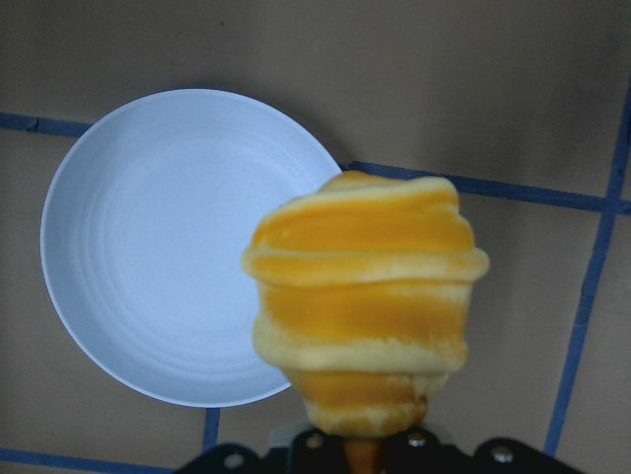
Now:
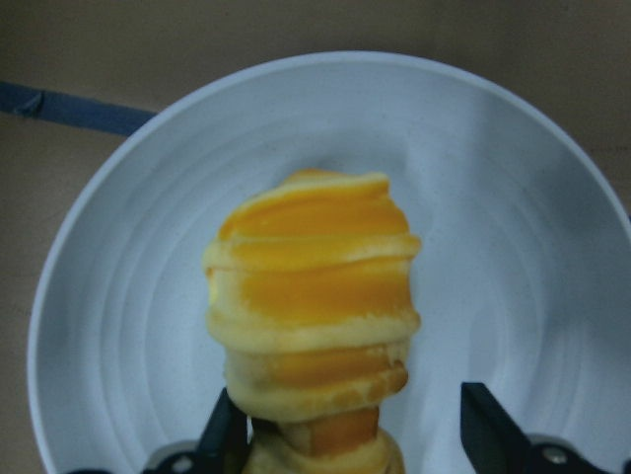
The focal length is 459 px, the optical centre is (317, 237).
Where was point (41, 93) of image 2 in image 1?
[36, 118]
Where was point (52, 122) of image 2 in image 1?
[44, 134]
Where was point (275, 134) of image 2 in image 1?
[156, 132]
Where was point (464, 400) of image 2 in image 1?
moved
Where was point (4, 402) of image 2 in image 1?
[34, 286]
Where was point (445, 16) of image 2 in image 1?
[247, 57]
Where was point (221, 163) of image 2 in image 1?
[129, 149]
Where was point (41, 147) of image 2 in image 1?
[40, 147]
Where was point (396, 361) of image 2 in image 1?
moved
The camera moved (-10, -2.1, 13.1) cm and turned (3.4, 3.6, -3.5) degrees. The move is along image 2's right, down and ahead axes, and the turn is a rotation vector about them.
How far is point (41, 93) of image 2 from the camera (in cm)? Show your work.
In image 1: (36, 118)
Lens distortion: small
With the camera's turn undone = (36, 118) rotated by (-3.4, -3.6, 3.5) degrees = (7, 124)
Parallax in x = 7 − 41 = -34 px
Pixels from centre = 7 − 317 = -310 px
Depth = (focal length × move right − pixels from centre × move ahead) ÷ parallax = (459 × (-10) − (-310) × 13.1) ÷ (-34) = (-4590 − (-4061)) ÷ (-34) = -529 ÷ (-34) = 15.6 cm
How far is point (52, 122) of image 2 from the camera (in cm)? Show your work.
In image 1: (44, 134)
Lens distortion: small
With the camera's turn undone = (44, 134) rotated by (-3.4, -3.6, 3.5) degrees = (14, 141)
Parallax in x = 14 − 52 = -38 px
Pixels from centre = 14 − 317 = -303 px
Depth = (focal length × move right − pixels from centre × move ahead) ÷ parallax = (459 × (-10) − (-303) × 13.1) ÷ (-38) = (-4590 − (-3969.3)) ÷ (-38) = -620.7 ÷ (-38) = 16.3 cm
